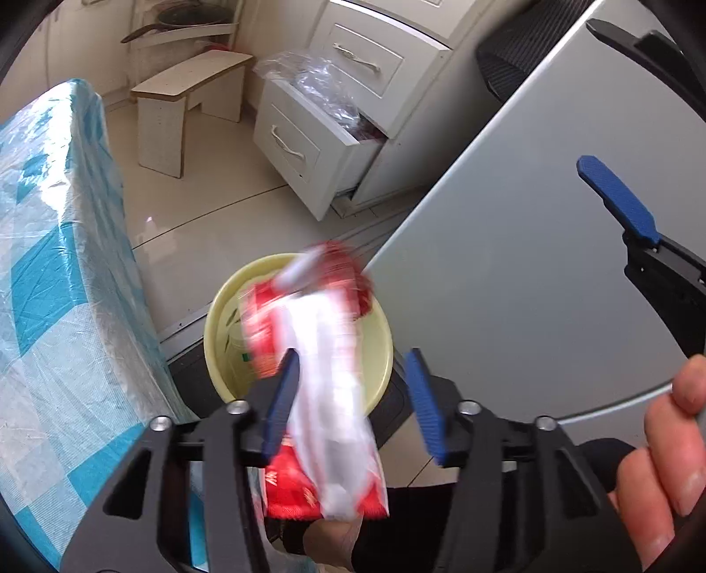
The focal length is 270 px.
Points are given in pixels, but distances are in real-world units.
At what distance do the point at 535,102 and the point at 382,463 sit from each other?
0.643 m

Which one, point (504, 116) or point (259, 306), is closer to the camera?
point (259, 306)

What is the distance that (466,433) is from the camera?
0.224ft

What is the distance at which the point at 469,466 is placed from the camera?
0.174ft

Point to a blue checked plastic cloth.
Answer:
(52, 265)

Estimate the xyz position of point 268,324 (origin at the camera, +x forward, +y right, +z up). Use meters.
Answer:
(0.163, -0.051, -0.024)

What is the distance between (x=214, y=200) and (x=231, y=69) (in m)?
0.384

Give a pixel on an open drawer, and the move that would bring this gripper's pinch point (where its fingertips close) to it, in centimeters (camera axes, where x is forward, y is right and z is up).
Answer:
[309, 145], offset (34.9, -8.1, 31.3)

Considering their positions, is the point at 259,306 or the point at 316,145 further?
the point at 316,145

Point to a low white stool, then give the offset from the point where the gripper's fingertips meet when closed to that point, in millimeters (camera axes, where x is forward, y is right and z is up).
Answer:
[176, 110], offset (291, -395, 434)

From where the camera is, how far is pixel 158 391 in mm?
103

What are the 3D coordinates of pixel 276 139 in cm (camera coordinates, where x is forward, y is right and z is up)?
(52.2, -16.5, 32.7)

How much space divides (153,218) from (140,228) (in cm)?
4.1

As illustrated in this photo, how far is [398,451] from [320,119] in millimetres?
691

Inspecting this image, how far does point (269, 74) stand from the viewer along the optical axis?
433 millimetres

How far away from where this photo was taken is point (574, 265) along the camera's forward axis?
217 mm

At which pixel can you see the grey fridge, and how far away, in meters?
(529, 265), 0.258 meters

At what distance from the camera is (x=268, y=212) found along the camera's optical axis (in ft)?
2.128

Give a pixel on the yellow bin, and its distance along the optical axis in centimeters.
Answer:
(220, 317), 28.2 centimeters

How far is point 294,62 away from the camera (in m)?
0.415

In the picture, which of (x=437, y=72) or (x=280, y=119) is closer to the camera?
(x=437, y=72)

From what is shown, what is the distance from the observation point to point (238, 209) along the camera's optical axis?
61.8 cm
